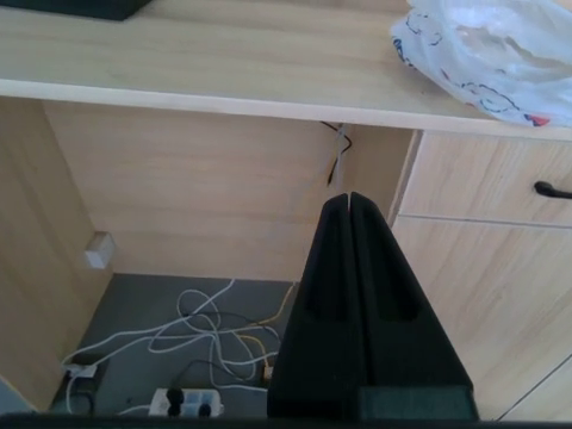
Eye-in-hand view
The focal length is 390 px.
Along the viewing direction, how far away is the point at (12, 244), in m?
Estimated at 0.892 meters.
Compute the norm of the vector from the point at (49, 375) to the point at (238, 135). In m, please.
I get 0.775 meters.
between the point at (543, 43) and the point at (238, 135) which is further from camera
The point at (238, 135) is further away.
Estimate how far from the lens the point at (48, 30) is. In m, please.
Roughly 0.516 meters.
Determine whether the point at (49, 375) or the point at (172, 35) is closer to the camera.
The point at (172, 35) sits closer.
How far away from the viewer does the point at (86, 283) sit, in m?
Roughly 1.178 meters from the viewpoint.
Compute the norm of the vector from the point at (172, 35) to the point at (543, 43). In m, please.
roughly 0.495 meters
